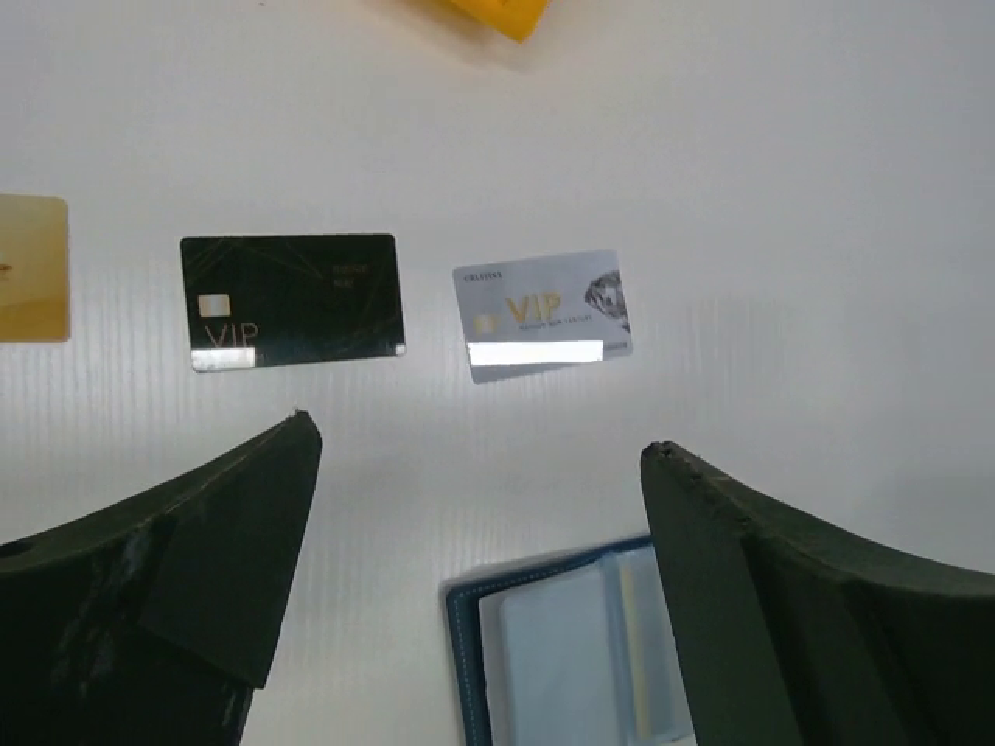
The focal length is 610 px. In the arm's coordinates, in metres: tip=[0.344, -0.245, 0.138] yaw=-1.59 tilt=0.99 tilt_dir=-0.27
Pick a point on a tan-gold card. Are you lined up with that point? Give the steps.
Tan-gold card: at (33, 221)
Spot straight below the gripper: (387, 442)
Error right in the image ~ -0.131 m
Error up in the image ~ 0.083 m
Image right, in the arm's axes = (cos(yaw), sin(yaw)) = (cos(-1.59), sin(-1.59)) = (-0.019, -1.000)
Image up, in the arm's axes = (-sin(yaw), cos(yaw)) = (1.000, -0.019)
Move = error right * image right + error up * image up = -0.131 * (-0.019, -1.000) + 0.083 * (1.000, -0.019) = (0.085, 0.129) m
New position = tip + move = (0.344, -0.245) + (0.085, 0.129) = (0.429, -0.116) m
Length of the move = sqrt(0.085**2 + 0.129**2) = 0.154 m
Lined up (within 0.02 m)? 0.154 >= 0.02, so no
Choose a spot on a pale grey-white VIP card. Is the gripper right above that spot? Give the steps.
Pale grey-white VIP card: at (540, 314)
Spot straight below the gripper: (387, 442)
Error right in the image ~ 0.072 m
Error up in the image ~ 0.059 m
Image right, in the arm's axes = (cos(yaw), sin(yaw)) = (cos(-1.59), sin(-1.59)) = (-0.019, -1.000)
Image up, in the arm's axes = (-sin(yaw), cos(yaw)) = (1.000, -0.019)
Move = error right * image right + error up * image up = 0.072 * (-0.019, -1.000) + 0.059 * (1.000, -0.019) = (0.058, -0.073) m
New position = tip + move = (0.344, -0.245) + (0.058, -0.073) = (0.402, -0.318) m
Length of the move = sqrt(0.058**2 + (-0.073)**2) = 0.093 m
Lined up (within 0.02 m)? 0.093 >= 0.02, so no
